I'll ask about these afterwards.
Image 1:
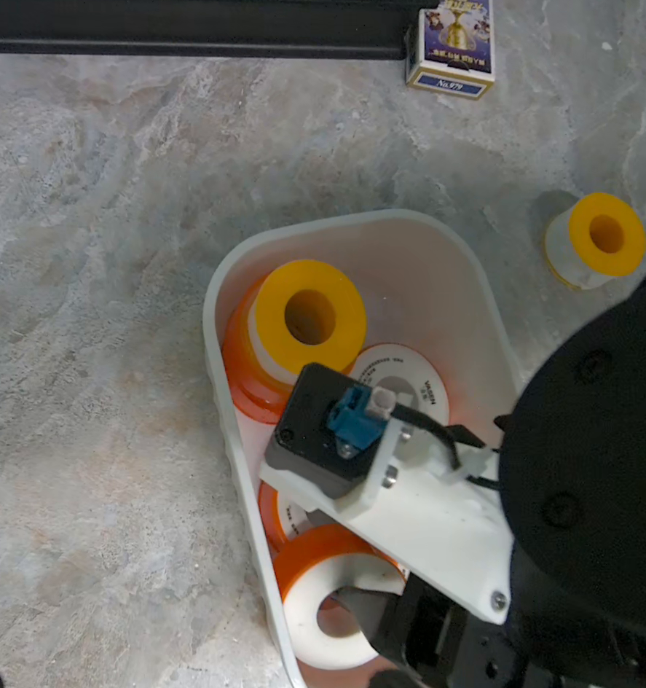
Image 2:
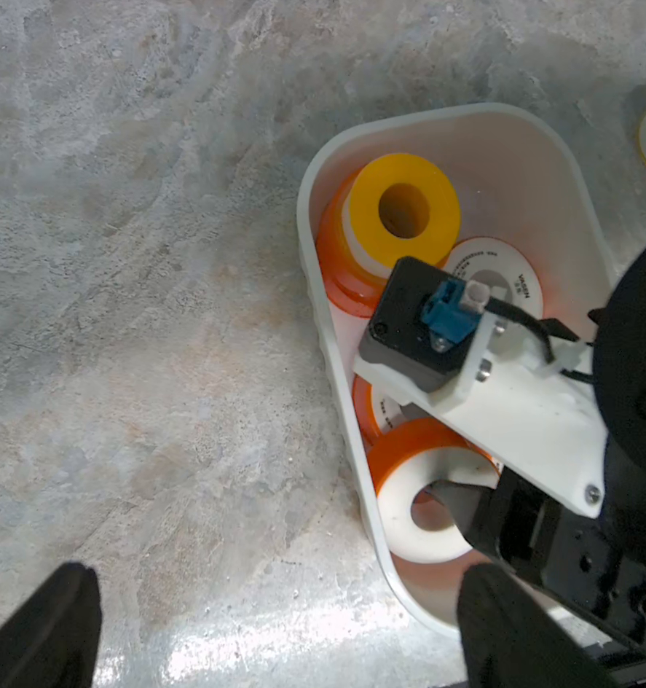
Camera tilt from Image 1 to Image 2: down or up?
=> Down
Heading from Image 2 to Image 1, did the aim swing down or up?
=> Up
